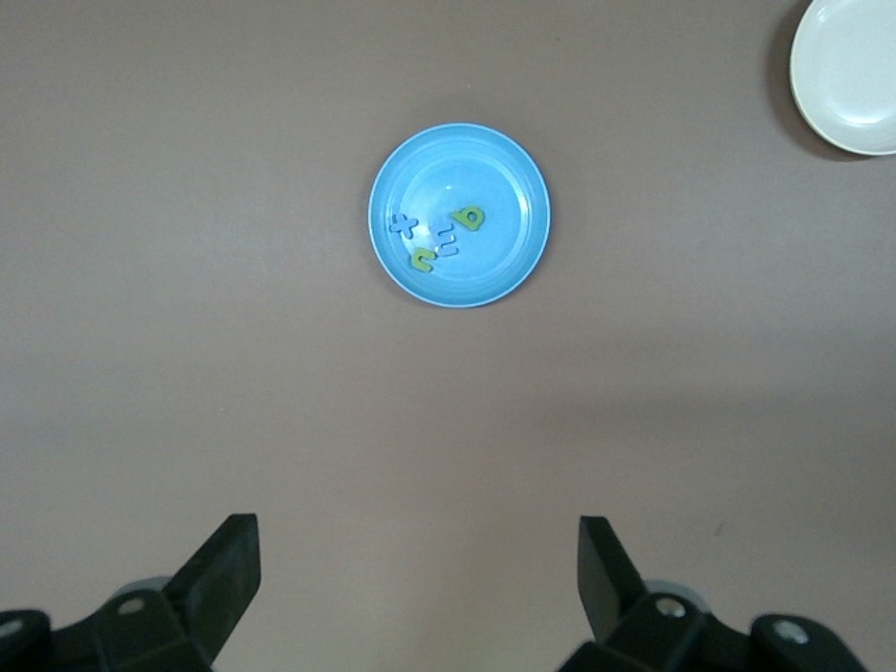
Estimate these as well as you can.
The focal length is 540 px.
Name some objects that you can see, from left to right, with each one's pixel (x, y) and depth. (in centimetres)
1. blue plus sign: [402, 224], 61.4 cm
2. blue plate: [459, 213], 61.2 cm
3. green foam letter: [472, 217], 61.1 cm
4. white plate: [843, 52], 58.1 cm

